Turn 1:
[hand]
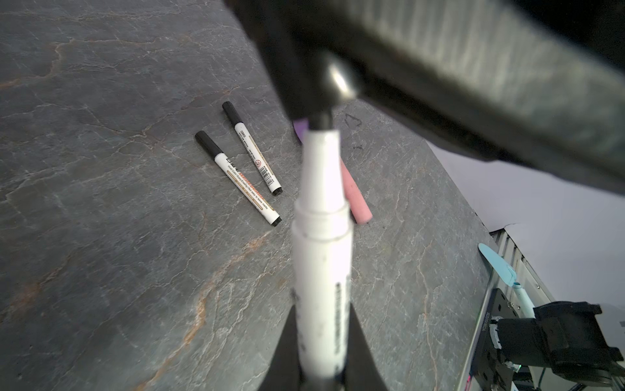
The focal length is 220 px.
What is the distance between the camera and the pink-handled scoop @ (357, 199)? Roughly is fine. around 0.33 m
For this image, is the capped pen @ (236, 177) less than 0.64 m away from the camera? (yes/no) yes
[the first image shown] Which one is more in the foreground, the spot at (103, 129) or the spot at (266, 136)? the spot at (103, 129)
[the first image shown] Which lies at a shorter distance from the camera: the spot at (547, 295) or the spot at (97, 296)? the spot at (97, 296)
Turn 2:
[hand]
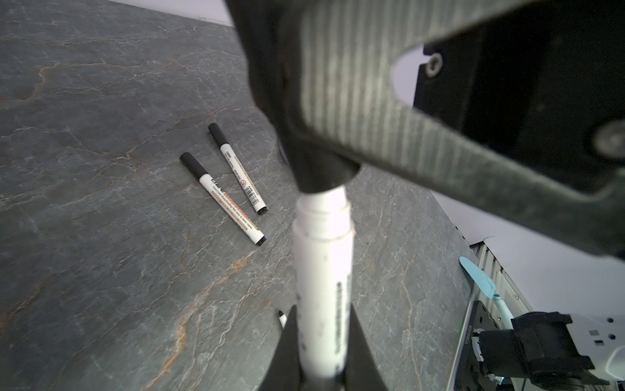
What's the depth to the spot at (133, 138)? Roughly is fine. around 0.25 m
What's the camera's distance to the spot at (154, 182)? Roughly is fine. around 0.24 m
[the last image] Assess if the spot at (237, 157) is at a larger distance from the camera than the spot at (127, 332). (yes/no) yes
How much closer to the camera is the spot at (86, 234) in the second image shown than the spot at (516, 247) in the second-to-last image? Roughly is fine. 0.40 m
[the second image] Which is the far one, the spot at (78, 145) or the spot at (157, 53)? the spot at (157, 53)
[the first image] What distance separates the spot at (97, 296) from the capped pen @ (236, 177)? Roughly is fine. around 0.15 m
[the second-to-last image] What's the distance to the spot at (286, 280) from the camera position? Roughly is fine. around 0.25 m
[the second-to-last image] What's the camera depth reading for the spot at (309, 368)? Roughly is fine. around 0.06 m
